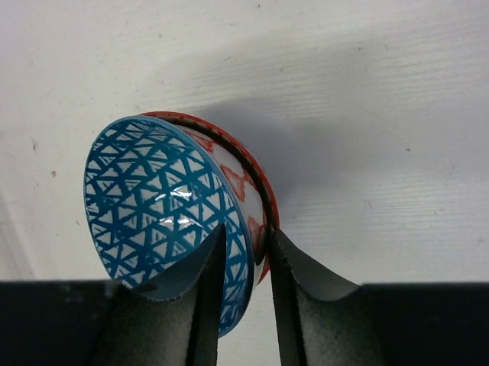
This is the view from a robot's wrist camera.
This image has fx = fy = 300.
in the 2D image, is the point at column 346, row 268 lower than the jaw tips Yes.
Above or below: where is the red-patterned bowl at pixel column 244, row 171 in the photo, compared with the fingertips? In the photo, the red-patterned bowl at pixel column 244, row 171 is above the fingertips.
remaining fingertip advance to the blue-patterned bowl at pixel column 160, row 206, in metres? It's 0.035 m.
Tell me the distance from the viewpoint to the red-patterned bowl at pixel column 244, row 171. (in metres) Roughly 0.145 m from the viewpoint.
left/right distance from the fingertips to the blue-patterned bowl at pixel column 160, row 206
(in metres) It comes to 0.057 m to the left.
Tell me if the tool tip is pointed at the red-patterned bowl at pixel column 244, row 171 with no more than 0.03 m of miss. Yes.
